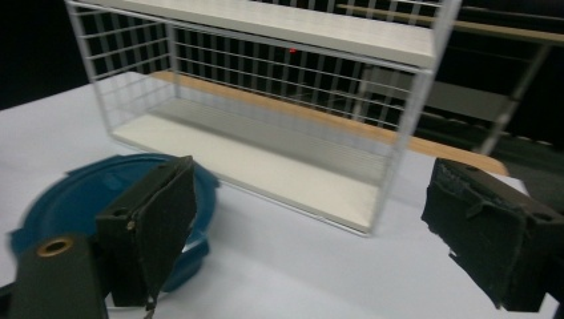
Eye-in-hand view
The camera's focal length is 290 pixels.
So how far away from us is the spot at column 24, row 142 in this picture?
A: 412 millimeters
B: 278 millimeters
A
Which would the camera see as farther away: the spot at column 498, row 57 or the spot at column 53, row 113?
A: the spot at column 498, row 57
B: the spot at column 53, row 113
A
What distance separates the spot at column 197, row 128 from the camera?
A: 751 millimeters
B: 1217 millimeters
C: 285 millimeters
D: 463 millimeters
D
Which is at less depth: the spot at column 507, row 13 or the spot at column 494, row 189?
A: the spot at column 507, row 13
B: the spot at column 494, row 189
B
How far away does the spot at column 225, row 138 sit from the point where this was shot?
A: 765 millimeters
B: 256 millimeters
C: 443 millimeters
C
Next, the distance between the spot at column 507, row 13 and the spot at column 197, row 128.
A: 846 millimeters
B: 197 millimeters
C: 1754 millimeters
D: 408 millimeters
C
